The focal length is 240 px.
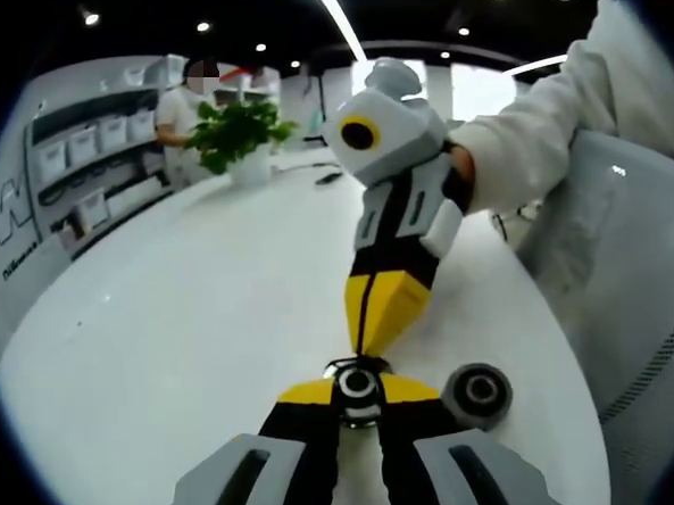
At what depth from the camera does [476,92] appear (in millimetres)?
3558

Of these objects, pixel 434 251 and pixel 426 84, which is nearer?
pixel 434 251

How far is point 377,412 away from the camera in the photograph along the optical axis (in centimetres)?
10.1

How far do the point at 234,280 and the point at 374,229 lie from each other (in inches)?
6.82

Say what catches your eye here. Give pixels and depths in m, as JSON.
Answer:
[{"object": "wheel", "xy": [357, 385], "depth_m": 0.113}, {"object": "potted plant", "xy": [240, 131], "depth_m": 0.593}]

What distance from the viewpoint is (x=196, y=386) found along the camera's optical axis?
5.30 inches

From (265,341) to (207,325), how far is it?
6.7 centimetres

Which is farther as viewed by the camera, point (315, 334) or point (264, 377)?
point (315, 334)

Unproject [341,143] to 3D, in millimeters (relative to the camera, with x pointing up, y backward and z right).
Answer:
(77, -159, 2)

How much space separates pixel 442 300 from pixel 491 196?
0.334ft

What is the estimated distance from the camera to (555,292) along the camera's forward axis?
0.18 meters

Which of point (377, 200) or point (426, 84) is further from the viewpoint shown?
point (426, 84)

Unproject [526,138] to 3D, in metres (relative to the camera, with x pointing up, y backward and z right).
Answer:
(0.111, -0.154, 0.173)

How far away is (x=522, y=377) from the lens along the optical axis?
110mm

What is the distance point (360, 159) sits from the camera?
0.16 meters

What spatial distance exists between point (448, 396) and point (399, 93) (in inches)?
7.37

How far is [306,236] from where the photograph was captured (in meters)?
0.33

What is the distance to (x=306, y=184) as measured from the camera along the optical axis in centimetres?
61.1
